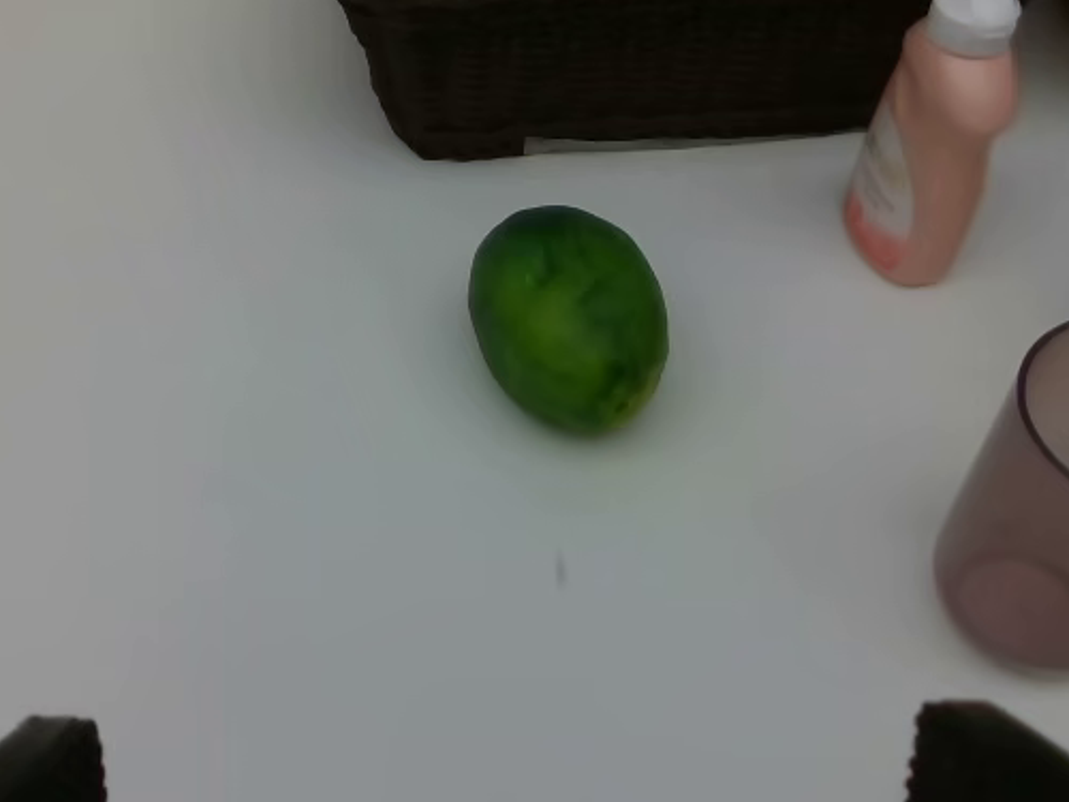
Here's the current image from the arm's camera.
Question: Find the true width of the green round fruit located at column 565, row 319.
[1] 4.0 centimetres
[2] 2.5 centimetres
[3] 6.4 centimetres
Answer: [3]

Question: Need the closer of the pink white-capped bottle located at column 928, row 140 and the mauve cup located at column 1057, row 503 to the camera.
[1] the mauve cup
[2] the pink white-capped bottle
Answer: [1]

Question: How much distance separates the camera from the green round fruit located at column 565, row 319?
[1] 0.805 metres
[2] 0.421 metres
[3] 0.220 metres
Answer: [2]

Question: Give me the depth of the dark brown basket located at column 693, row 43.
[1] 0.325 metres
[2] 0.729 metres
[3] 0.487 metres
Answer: [3]

